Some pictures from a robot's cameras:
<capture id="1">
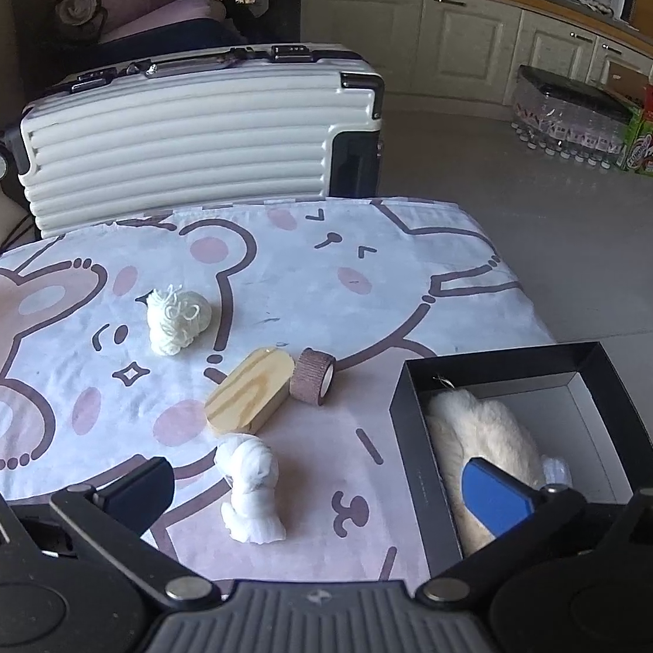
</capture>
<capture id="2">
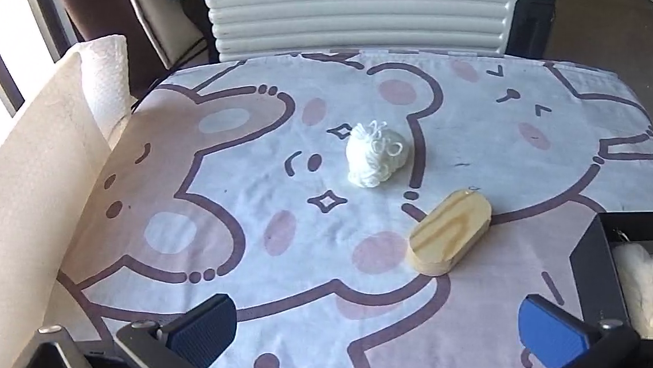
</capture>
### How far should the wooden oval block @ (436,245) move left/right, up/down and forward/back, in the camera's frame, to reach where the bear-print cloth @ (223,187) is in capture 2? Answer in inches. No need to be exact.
Left 8 inches, then up 2 inches, then forward 3 inches.

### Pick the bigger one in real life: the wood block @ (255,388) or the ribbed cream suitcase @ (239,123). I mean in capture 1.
The ribbed cream suitcase.

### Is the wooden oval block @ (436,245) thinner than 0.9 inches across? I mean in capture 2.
Nope.

